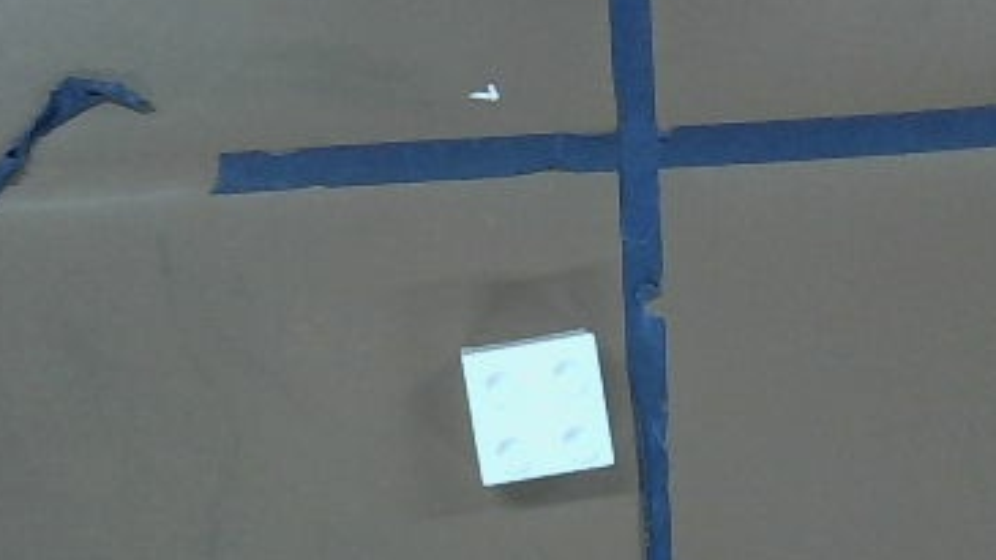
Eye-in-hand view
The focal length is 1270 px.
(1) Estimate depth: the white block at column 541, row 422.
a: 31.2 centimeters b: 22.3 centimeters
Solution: a: 31.2 centimeters
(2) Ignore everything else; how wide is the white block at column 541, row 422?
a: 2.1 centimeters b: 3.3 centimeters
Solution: b: 3.3 centimeters
